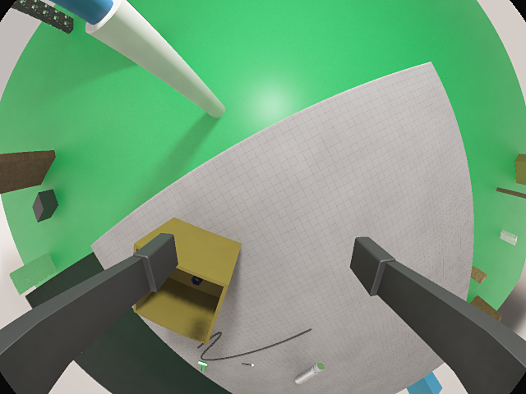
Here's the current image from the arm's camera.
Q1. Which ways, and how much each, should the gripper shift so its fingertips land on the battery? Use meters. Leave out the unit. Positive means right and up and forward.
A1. (0.087, -0.332, 0.103)

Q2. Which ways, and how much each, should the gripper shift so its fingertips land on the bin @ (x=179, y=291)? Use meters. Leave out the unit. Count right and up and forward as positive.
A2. (-0.112, -0.115, 0.100)

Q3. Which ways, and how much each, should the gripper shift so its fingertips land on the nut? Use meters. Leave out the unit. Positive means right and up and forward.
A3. (-0.090, -0.106, 0.116)

